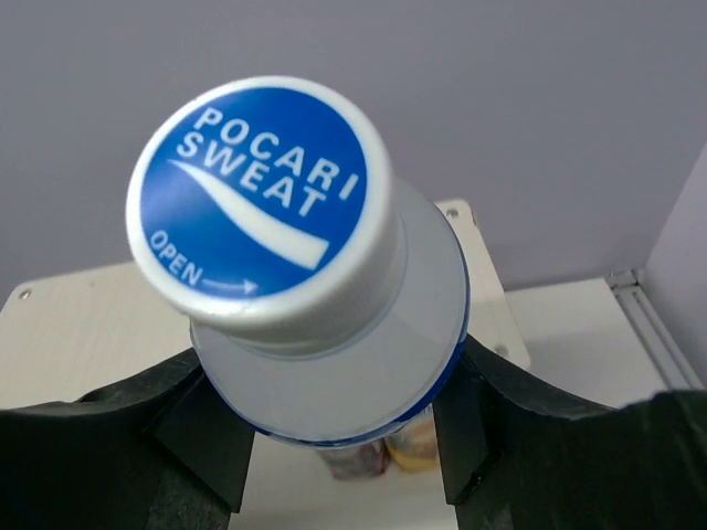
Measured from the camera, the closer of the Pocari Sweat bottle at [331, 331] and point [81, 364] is the Pocari Sweat bottle at [331, 331].
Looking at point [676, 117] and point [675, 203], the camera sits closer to point [676, 117].
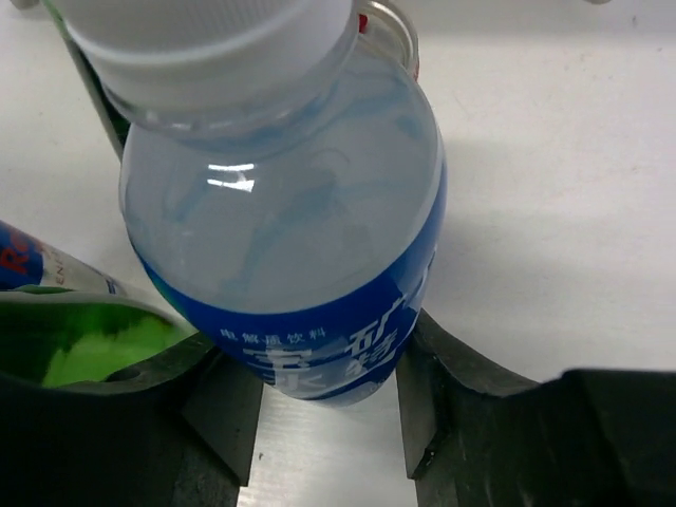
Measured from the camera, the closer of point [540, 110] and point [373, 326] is point [373, 326].
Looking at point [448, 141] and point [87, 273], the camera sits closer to point [87, 273].
